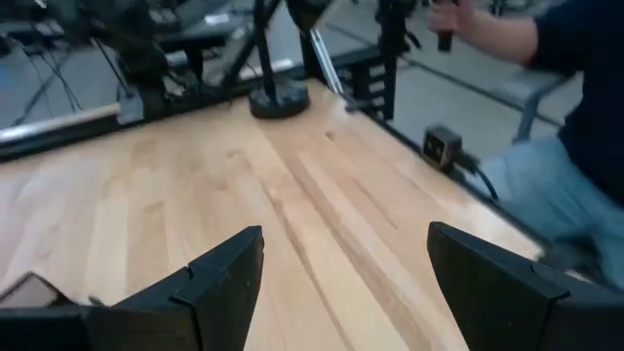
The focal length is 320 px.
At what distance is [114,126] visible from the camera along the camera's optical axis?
2.102ft

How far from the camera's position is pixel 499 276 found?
70mm

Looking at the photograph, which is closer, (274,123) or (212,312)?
(212,312)

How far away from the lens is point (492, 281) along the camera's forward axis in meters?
0.073

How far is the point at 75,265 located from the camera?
378 millimetres

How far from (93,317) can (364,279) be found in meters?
0.309

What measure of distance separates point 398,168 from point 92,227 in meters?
0.435

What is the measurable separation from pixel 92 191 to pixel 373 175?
43.9 centimetres

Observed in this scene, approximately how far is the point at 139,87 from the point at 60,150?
0.195m

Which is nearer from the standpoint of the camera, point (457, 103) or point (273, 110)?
point (273, 110)

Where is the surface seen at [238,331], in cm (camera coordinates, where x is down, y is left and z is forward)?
(4.0, 2.0, 8.2)

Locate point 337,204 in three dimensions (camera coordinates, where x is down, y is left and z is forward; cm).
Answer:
(3.3, -3.0, 41.2)

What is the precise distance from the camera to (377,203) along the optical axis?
0.406 m

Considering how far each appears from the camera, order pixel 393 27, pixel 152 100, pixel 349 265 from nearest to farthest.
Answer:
pixel 349 265 → pixel 152 100 → pixel 393 27

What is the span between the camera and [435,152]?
435mm

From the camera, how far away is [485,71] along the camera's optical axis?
253.6 cm

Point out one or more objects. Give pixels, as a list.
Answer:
- seated person (603, 117)

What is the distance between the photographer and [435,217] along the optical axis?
37.6 centimetres
